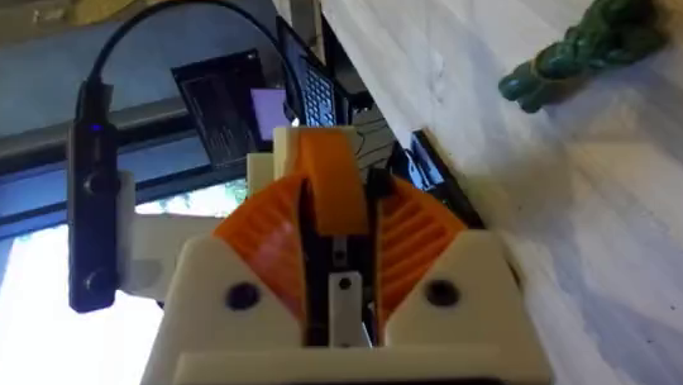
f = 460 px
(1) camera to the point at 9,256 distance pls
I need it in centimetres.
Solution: approximately 261.7 cm
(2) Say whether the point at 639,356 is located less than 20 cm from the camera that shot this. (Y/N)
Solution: N
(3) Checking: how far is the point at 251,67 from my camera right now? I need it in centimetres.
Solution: approximately 178.8 cm
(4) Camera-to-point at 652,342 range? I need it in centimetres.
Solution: approximately 26.1 cm
